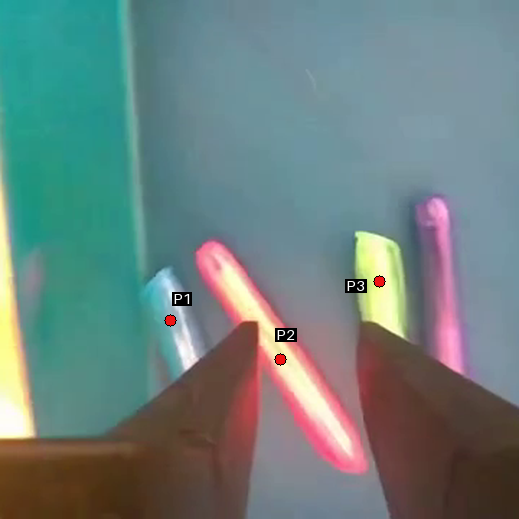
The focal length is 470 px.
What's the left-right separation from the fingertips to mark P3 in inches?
1.0 inches right
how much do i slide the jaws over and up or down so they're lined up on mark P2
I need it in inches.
0.2 inches left / 1.1 inches down
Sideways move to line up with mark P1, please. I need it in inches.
1.6 inches left
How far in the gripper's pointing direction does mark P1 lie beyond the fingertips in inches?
1.5 inches
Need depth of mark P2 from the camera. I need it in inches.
6.1 inches
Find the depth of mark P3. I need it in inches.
5.8 inches
